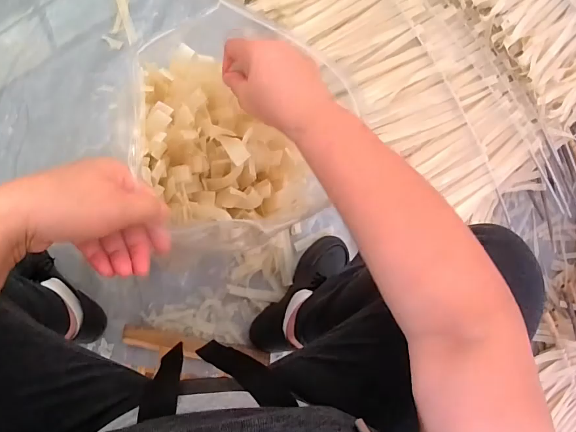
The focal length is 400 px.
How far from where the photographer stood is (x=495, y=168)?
0.79 m

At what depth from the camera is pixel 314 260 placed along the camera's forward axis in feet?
2.44

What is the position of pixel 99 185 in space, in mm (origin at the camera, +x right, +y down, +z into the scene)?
(-115, -20, 229)

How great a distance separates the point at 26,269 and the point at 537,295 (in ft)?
2.17

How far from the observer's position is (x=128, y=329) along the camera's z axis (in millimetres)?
625

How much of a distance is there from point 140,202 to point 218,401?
19.3 cm

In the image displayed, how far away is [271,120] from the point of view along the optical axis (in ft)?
1.11

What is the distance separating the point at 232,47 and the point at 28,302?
0.38 meters

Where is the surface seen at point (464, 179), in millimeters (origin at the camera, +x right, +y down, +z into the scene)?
(383, -80, 801)

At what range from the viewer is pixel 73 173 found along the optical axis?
22.0 cm

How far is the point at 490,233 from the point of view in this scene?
0.40 meters

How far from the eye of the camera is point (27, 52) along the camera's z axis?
0.59 meters

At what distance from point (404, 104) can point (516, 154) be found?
0.955 feet

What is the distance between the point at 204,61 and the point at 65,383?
1.114 ft

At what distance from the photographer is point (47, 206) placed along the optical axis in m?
0.20

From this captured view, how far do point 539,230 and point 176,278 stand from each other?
1.10 m

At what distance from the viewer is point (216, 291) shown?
0.70 meters

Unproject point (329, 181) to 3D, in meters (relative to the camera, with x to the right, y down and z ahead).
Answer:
(0.032, -0.026, 0.308)
